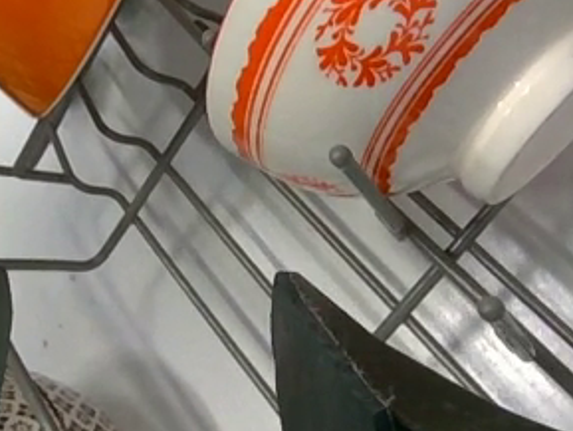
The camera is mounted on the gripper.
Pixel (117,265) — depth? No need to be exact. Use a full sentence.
Looking through the camera, pixel (117,265) is about 36 centimetres away.
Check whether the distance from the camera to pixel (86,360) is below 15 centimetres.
Nope.
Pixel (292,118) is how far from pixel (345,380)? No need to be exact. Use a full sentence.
Measured in 3D, the distance from pixel (345,380) to pixel (292,118) is 9 centimetres.
